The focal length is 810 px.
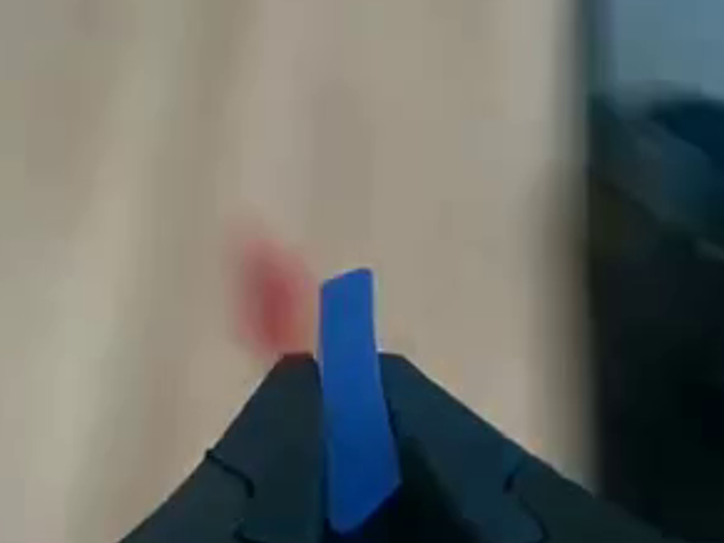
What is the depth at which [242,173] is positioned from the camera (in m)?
0.339

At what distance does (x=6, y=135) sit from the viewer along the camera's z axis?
0.311 meters

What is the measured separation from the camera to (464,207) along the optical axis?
0.369 m

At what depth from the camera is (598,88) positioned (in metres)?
0.418

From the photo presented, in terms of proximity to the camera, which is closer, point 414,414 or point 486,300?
point 414,414

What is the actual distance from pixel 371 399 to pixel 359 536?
0.018 m

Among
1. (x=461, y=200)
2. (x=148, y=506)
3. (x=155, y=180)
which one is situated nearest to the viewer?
(x=148, y=506)

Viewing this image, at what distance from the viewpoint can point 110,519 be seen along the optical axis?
27.9 centimetres

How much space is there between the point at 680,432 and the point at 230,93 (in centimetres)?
24.3

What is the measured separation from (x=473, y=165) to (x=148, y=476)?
0.656ft

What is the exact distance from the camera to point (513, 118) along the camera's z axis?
39.4 centimetres

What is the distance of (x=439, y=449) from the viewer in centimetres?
7.9

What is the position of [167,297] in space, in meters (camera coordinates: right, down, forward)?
(-0.077, 0.010, 0.311)

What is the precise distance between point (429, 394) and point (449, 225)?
0.273 m

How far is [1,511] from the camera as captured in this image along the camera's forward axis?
0.878 ft

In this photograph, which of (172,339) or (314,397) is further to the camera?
(172,339)

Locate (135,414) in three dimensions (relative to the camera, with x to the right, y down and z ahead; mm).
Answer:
(-84, 53, 293)
